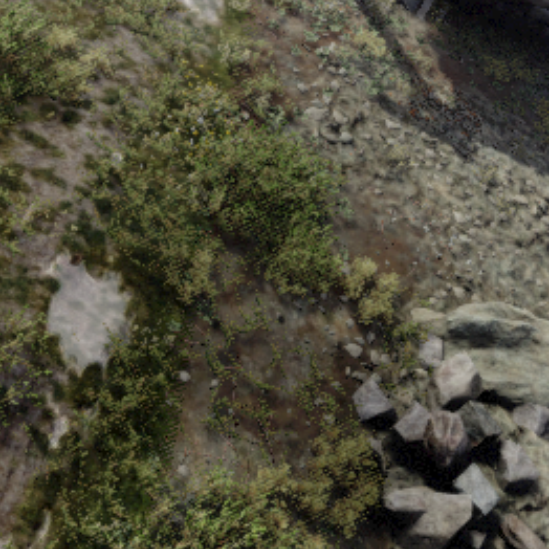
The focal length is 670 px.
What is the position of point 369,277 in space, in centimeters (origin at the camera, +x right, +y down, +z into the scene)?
(116, -2, 841)

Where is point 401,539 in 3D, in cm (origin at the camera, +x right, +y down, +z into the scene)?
(120, 248, 687)

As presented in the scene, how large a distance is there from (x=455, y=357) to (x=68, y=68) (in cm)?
572

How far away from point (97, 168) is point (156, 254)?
46.8 inches

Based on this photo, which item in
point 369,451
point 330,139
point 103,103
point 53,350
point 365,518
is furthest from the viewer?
point 330,139

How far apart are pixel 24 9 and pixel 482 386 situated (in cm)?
712

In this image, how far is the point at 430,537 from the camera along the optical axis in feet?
22.1

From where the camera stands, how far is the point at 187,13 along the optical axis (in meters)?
9.29

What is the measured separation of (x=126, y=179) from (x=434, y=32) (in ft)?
24.5

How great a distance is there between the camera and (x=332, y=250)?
839 centimetres

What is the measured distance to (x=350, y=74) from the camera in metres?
10.3

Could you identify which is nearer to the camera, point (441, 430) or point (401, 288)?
point (441, 430)

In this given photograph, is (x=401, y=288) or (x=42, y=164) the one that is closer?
(x=42, y=164)

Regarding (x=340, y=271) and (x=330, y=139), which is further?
(x=330, y=139)

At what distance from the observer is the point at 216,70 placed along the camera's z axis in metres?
9.06

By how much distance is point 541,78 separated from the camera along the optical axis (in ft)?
42.8

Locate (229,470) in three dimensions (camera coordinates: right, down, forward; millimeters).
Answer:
(-412, 1681, 6193)

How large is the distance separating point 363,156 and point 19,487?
20.4ft

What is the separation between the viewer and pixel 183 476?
20.6ft

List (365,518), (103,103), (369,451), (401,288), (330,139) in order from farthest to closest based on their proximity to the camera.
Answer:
(330,139)
(401,288)
(103,103)
(369,451)
(365,518)

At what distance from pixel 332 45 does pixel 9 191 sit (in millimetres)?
6021

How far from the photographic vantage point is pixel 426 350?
8170mm

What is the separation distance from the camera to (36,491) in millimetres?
5584
